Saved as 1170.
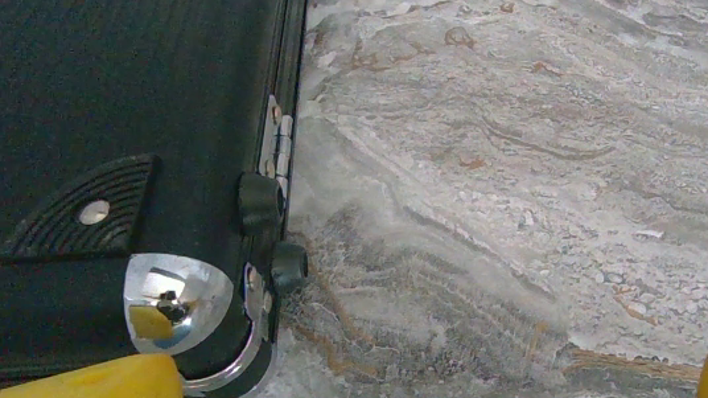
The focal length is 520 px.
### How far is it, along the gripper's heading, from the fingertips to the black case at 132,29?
Estimated 3.0in.

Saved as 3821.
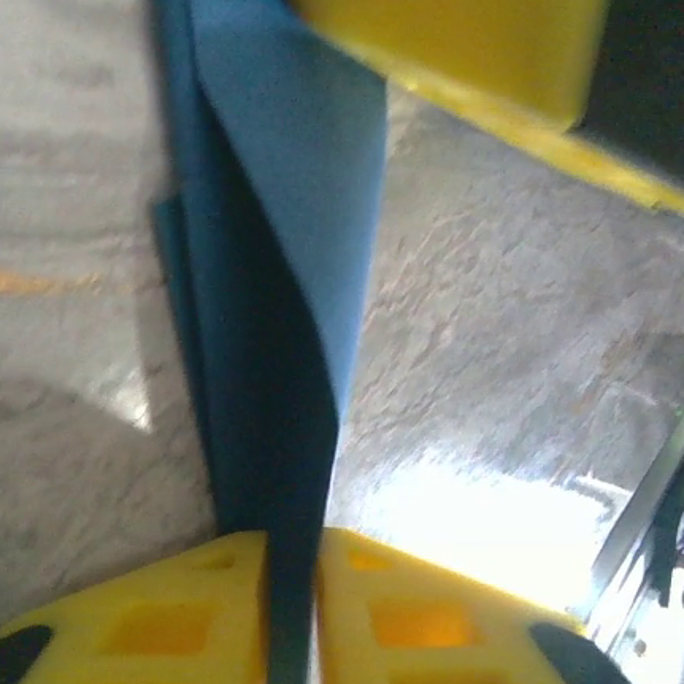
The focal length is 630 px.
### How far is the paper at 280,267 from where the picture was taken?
The depth is 3.4in.

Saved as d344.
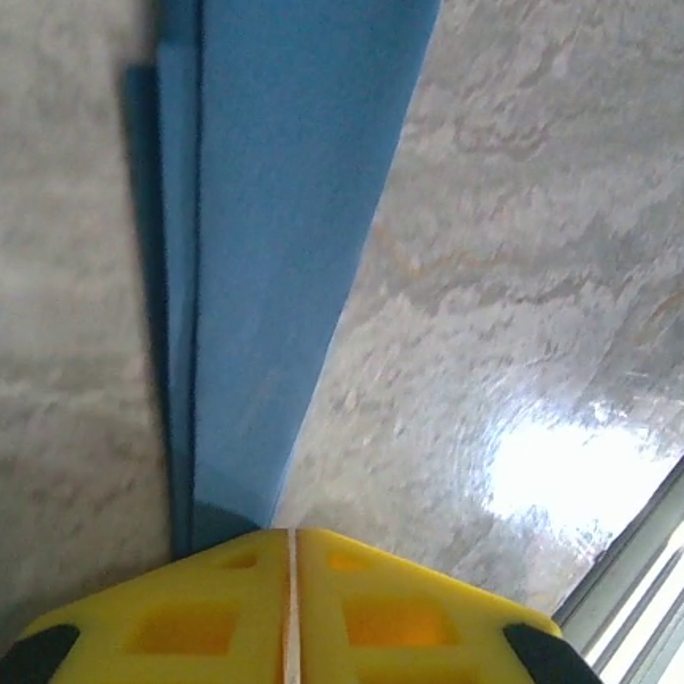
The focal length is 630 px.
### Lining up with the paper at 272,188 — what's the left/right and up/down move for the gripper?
Move 0.1in to the left and 2.1in up.

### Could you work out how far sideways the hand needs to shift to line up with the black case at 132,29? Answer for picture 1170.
It's 3.3in to the left.

